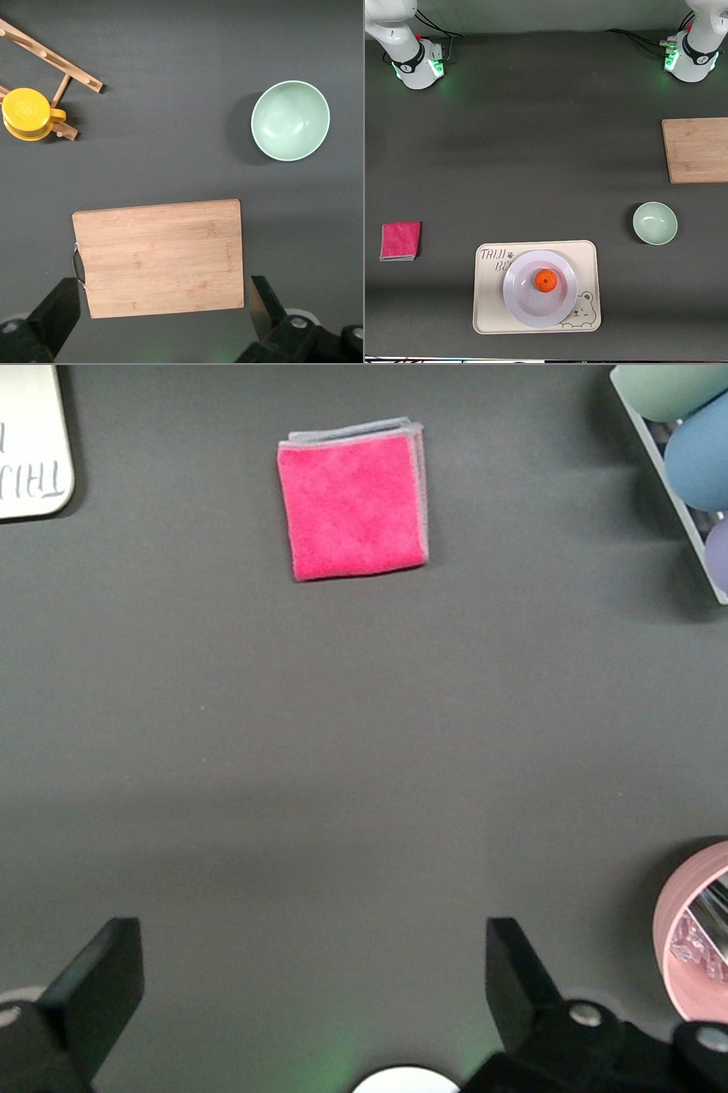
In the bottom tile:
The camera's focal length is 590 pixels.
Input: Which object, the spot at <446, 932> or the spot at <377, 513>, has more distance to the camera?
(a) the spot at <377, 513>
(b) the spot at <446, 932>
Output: (b)
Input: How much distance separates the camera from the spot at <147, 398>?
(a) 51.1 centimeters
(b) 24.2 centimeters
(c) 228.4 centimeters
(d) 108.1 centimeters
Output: (a)
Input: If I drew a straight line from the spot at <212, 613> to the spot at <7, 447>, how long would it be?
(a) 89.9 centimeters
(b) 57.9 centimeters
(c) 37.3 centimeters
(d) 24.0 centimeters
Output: (d)
